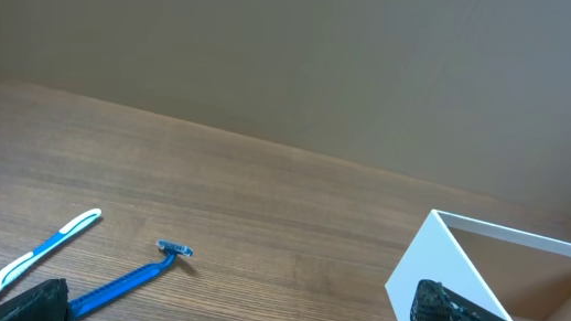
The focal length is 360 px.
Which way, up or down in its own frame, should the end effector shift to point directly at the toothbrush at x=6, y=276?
down

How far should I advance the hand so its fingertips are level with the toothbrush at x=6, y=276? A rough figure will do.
136 mm

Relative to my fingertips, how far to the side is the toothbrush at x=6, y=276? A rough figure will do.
left by 180 mm

